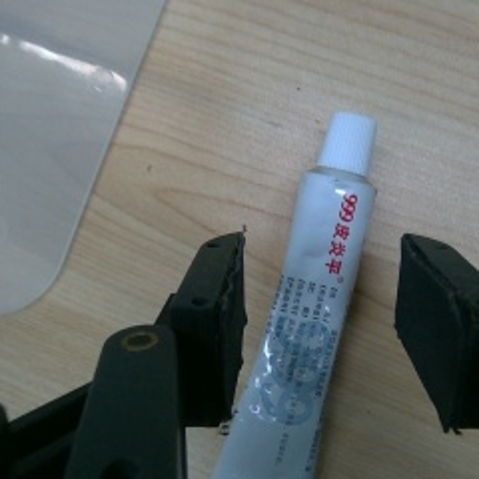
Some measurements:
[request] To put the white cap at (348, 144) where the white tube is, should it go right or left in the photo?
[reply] Left
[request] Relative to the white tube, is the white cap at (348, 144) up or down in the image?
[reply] Up
